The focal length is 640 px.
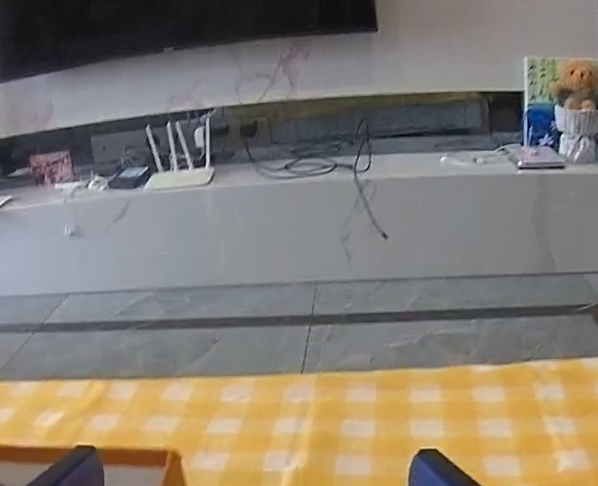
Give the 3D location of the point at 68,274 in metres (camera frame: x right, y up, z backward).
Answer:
(-0.681, -0.085, -1.829)

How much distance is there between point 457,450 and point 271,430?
162 mm

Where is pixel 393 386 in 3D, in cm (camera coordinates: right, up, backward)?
(9.0, -13.4, -59.5)

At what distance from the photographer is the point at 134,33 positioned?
1711 mm

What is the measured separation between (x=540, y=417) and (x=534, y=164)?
1261 mm

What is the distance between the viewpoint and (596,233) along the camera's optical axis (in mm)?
1633

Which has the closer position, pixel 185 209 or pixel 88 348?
pixel 88 348

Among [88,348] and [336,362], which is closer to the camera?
[336,362]

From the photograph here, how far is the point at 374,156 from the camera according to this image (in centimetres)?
182.3

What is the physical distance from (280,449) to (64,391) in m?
0.262

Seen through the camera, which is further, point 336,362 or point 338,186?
point 338,186

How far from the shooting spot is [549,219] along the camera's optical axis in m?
1.634

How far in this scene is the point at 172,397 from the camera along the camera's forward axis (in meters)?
0.607

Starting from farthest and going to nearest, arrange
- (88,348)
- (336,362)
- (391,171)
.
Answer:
(391,171), (88,348), (336,362)

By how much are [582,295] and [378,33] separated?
90.0 cm

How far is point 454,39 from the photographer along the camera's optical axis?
1.737 m

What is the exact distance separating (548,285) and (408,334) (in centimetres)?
45.7

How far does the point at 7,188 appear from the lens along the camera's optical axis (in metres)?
1.982

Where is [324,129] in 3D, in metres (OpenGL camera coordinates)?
(0.075, 0.332, -1.868)

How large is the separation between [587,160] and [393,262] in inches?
24.41

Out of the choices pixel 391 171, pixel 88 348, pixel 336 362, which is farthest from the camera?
pixel 391 171

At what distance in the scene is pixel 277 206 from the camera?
1.696m

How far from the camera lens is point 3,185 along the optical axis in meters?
2.017
